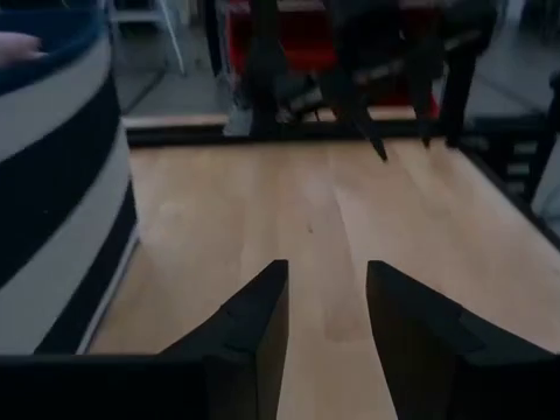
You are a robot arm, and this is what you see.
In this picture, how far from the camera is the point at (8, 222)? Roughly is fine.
20 centimetres
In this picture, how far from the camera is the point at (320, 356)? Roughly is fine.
32 centimetres
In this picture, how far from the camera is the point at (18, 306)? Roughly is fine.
22 centimetres
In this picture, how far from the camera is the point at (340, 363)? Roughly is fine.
32 centimetres
